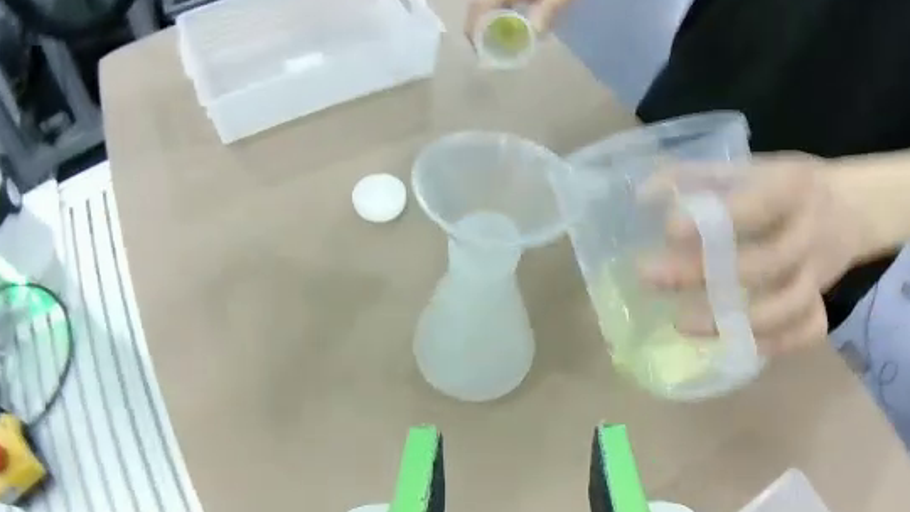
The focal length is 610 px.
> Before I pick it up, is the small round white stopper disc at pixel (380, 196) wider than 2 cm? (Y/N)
Y
